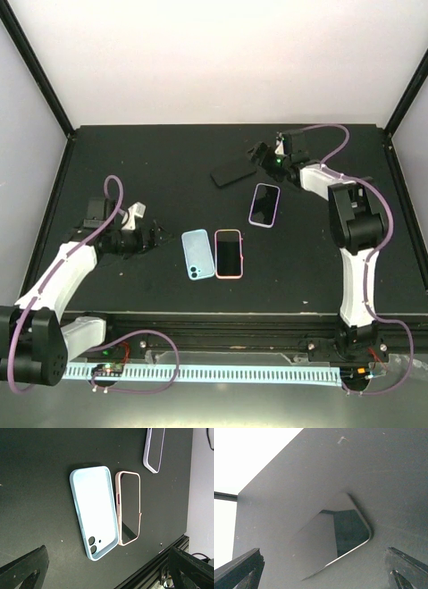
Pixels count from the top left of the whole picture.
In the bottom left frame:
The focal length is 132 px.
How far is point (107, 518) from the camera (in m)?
0.245
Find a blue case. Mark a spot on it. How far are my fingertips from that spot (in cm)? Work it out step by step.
Where the fingertips would meet: pixel (108, 555), depth ≈ 9.6 cm
Blue case: pixel (95, 512), depth ≈ 22.4 cm
Ahead = object depth - fingertip depth = 22.4 - 9.6 = 12.8 cm
Right of the fingertips ≈ -2.1 cm
Down from the fingertips ≈ -2.9 cm
Distance = √(ahead² + right² + down²) = √(12.8² + (-2.1)² + (-2.9)²) = 13.3 cm
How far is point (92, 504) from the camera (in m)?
0.218
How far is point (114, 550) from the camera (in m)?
0.274
